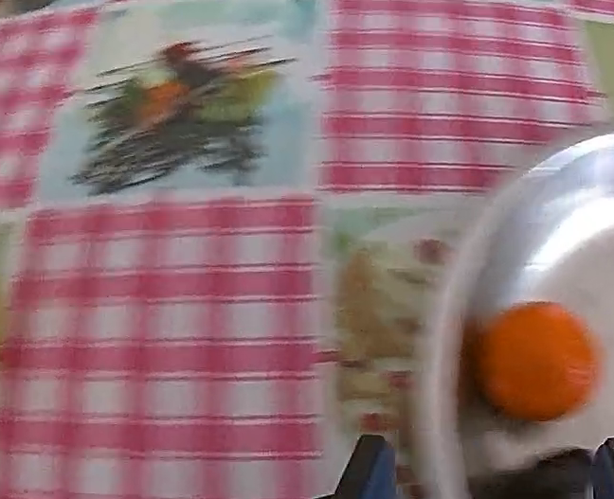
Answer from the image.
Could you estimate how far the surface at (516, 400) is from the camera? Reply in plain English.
The estimated depth of the surface at (516, 400) from the camera is 6.2 inches.

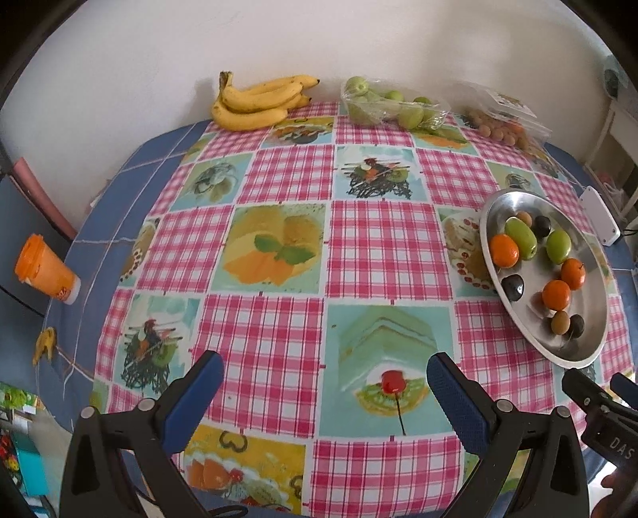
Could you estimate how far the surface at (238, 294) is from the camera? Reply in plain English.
The estimated depth of the surface at (238, 294) from the camera is 9.2 inches.

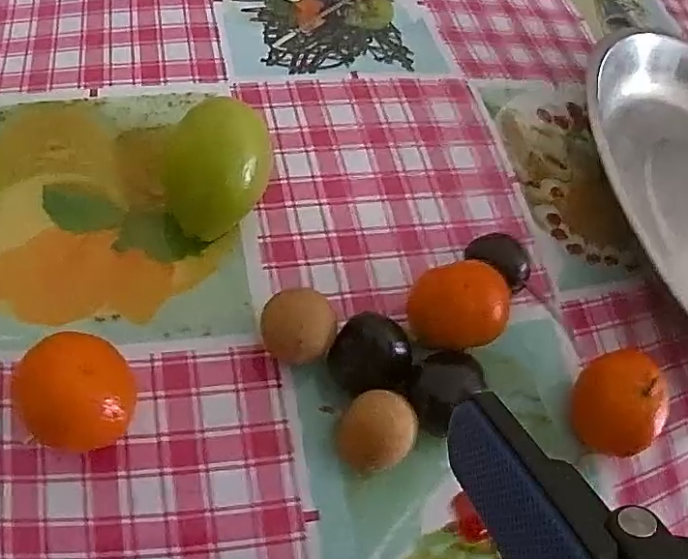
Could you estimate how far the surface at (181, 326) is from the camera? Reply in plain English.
The estimated depth of the surface at (181, 326) from the camera is 8.0 inches.

